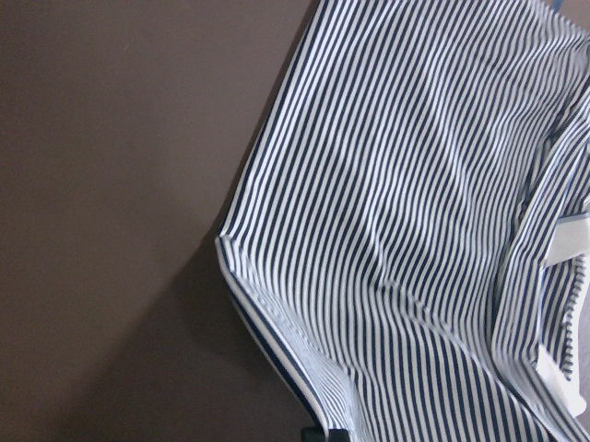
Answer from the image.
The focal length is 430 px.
How far does the camera sit from pixel (206,18)?

about 11.1 in

At what distance from the camera does pixel (360,349) appear?

about 12.1 in

pixel (466,211) further than 6.2 in from cam
Answer yes or no.

yes

Is it pixel (280,165) or pixel (499,67) that's closer to the camera?

pixel (280,165)

